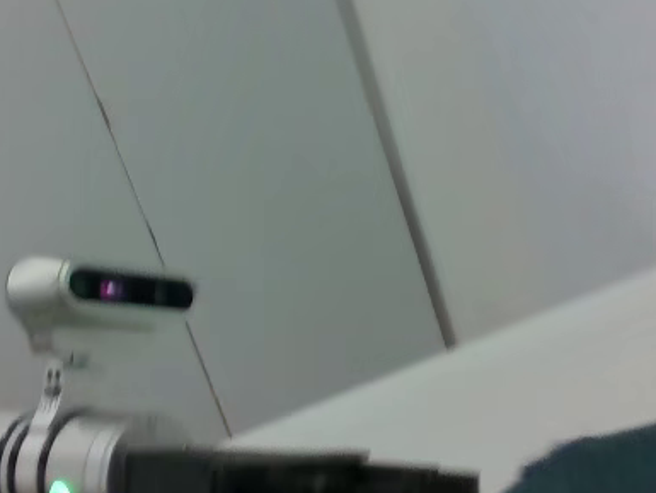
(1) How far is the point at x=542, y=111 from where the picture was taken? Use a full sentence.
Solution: Measured from the camera, the point at x=542, y=111 is 3.0 ft away.
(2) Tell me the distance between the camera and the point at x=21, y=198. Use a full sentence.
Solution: The camera is separated from the point at x=21, y=198 by 4.6 ft.
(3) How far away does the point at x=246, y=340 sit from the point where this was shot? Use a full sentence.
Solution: From the lens, the point at x=246, y=340 is about 5.0 ft away.
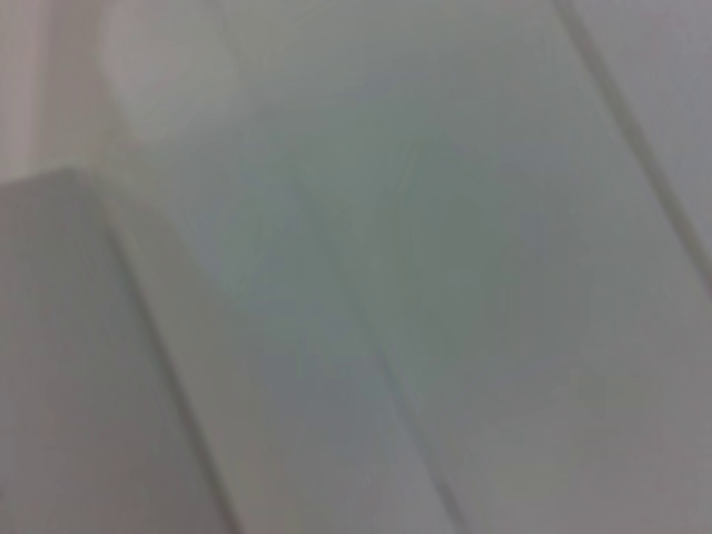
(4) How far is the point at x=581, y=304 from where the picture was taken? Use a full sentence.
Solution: Measured from the camera, the point at x=581, y=304 is 1.6 ft away.
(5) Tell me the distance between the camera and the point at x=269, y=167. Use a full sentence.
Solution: The camera is separated from the point at x=269, y=167 by 2.4 ft.
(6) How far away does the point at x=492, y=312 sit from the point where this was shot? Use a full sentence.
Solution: From the lens, the point at x=492, y=312 is about 1.8 ft away.
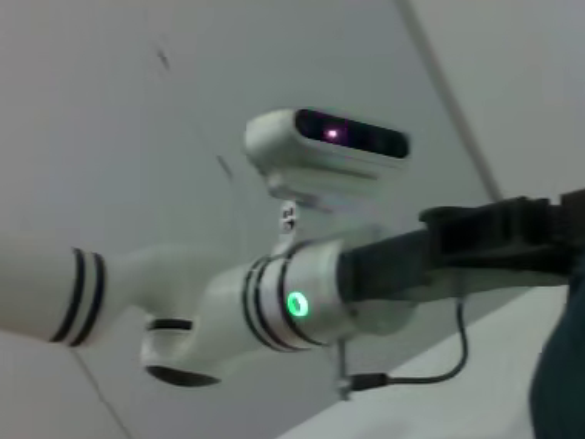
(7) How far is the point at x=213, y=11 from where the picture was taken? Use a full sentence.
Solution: Measured from the camera, the point at x=213, y=11 is 4.7 ft away.
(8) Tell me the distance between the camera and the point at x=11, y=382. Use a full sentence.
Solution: The camera is separated from the point at x=11, y=382 by 5.0 ft.
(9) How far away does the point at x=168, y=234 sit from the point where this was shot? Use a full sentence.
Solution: From the lens, the point at x=168, y=234 is about 4.9 ft away.
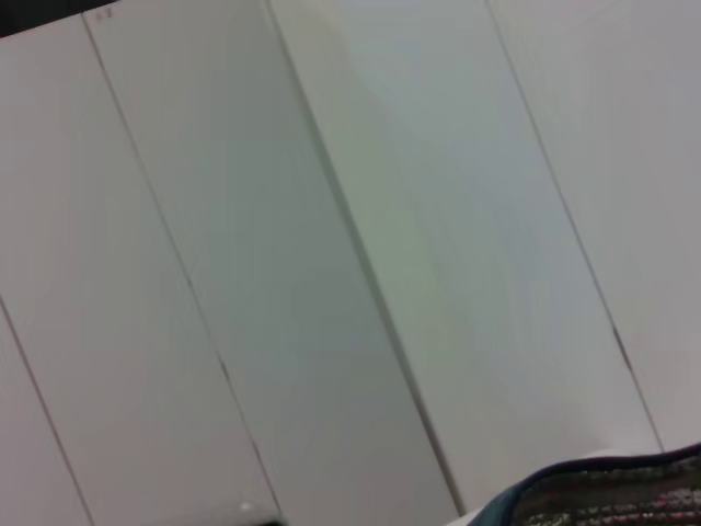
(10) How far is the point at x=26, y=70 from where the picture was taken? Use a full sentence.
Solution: Measured from the camera, the point at x=26, y=70 is 4.2 ft away.
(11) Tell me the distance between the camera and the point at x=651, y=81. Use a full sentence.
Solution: The camera is separated from the point at x=651, y=81 by 1.6 ft.
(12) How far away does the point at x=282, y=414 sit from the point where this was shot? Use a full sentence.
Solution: From the lens, the point at x=282, y=414 is about 4.3 ft away.
